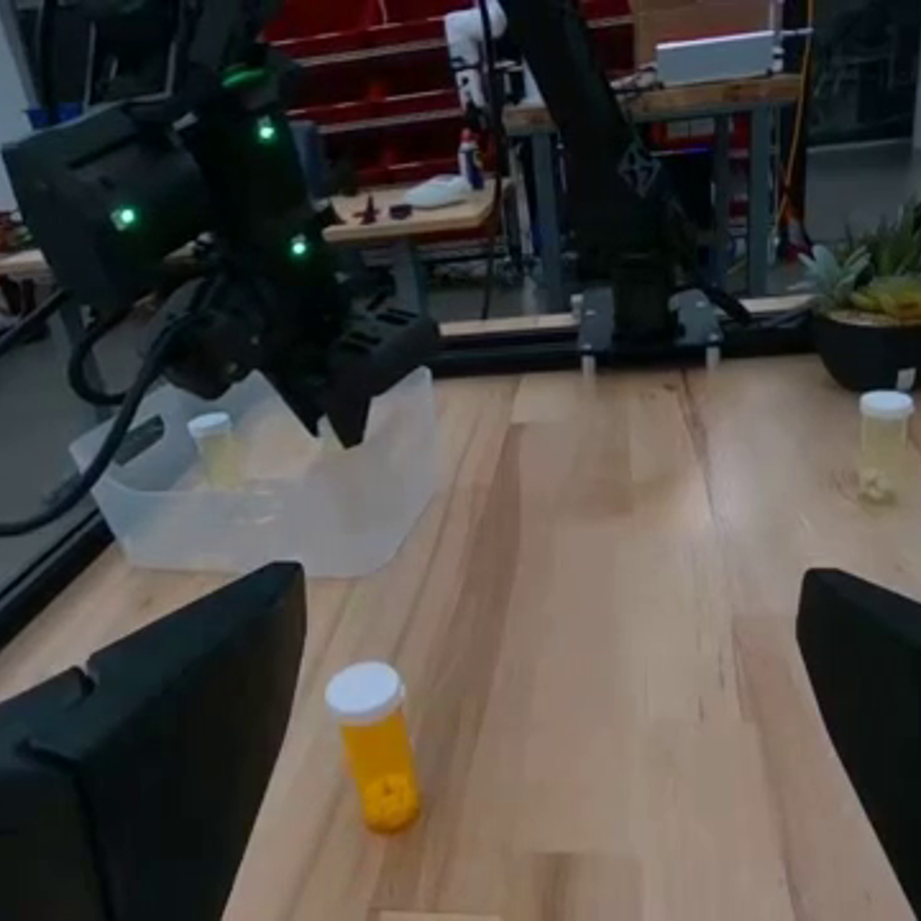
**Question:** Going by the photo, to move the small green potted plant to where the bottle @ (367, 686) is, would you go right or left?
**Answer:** left

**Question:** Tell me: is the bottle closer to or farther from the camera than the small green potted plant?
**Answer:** closer

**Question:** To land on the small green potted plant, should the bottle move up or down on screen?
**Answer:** up

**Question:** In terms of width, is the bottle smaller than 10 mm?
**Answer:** no

